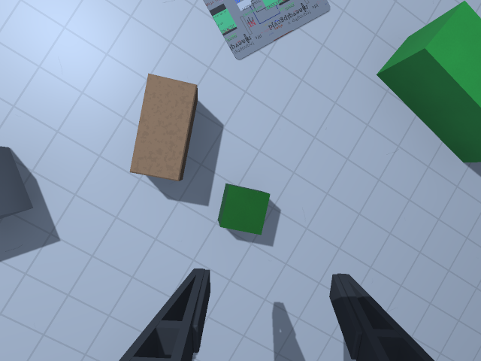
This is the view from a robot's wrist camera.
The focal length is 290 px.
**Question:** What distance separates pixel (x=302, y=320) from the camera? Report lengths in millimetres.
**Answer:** 235

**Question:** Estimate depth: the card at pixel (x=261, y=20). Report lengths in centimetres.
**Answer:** 22.1

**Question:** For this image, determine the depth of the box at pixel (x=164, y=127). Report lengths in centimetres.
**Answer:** 17.6

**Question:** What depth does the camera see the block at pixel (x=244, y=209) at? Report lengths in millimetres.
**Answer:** 196

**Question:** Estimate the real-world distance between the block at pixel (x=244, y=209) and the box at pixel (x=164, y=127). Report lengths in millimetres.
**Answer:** 72

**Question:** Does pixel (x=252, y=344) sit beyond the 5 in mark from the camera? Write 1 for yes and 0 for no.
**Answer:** 1

